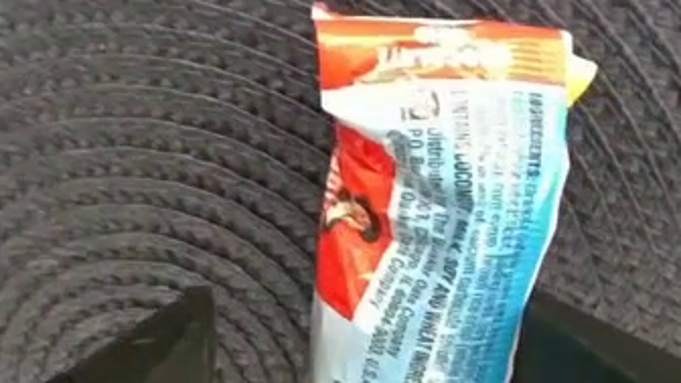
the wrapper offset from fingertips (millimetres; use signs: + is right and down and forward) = [+9, -39, -6]
